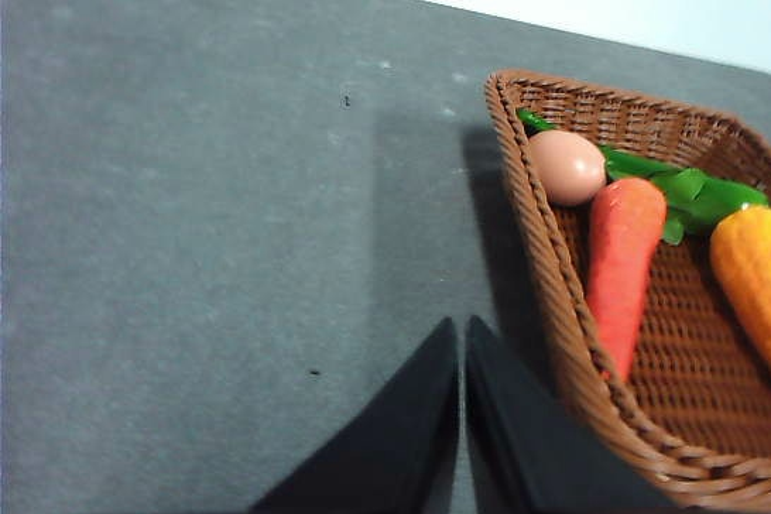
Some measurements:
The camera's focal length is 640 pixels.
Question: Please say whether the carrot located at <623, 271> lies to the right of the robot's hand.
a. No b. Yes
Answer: b

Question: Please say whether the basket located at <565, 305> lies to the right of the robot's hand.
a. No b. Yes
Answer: b

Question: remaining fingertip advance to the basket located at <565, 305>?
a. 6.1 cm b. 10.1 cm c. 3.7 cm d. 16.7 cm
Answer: b

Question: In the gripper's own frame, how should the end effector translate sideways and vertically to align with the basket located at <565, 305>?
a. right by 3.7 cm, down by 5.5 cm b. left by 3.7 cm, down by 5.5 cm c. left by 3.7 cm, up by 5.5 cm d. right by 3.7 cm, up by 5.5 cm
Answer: a

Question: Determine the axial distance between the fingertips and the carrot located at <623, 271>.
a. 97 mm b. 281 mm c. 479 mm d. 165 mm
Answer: d

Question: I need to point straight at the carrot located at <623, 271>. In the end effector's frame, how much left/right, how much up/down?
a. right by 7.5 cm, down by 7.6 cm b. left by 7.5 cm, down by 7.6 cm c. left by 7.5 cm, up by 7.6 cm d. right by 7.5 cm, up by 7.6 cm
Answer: a

